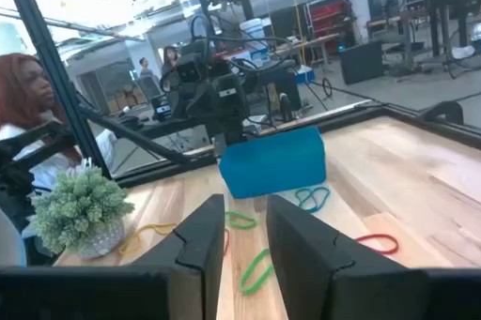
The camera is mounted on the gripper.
With respect to the gripper tips, the lateral displacement of the teal bin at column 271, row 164 is 77 millimeters right.
